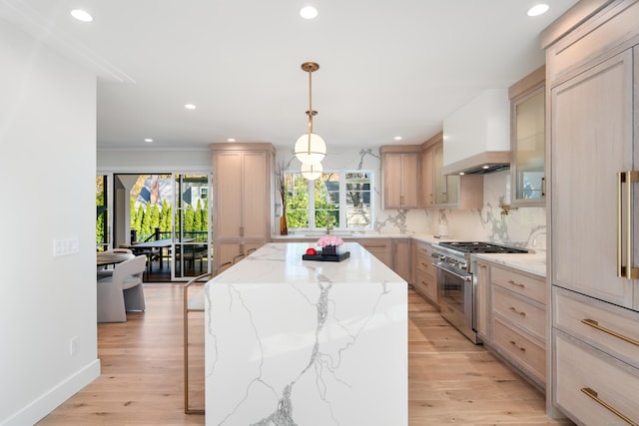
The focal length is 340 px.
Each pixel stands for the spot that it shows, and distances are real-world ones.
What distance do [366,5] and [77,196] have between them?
7.58ft

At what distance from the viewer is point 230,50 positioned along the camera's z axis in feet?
7.76

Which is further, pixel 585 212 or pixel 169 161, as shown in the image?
pixel 169 161

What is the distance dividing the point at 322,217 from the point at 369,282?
4223mm

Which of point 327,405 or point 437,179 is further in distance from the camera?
point 437,179

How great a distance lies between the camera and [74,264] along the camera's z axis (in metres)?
2.40

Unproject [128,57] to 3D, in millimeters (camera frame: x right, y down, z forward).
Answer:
(-1390, -1133, 2465)

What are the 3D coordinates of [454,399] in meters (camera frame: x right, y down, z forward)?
(0.90, 1.24, 2.26)

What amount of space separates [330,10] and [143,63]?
61.1 inches

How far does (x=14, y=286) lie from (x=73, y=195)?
2.34ft

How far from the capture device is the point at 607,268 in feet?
5.37

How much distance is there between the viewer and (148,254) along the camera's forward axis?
6.96 metres

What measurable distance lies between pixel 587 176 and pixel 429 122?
266 centimetres

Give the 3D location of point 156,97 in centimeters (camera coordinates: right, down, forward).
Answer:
(-160, -113, 331)

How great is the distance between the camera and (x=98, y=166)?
5.84 metres

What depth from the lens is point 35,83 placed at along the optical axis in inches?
82.2

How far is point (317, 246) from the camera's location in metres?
2.90

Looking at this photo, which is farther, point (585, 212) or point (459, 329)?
point (459, 329)

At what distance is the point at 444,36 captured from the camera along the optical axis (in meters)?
2.19

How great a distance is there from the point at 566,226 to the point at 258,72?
239 centimetres

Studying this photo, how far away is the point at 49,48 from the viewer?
2191mm

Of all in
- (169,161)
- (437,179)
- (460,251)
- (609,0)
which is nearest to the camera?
(609,0)

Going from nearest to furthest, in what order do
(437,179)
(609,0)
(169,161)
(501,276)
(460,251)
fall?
(609,0) < (501,276) < (460,251) < (437,179) < (169,161)
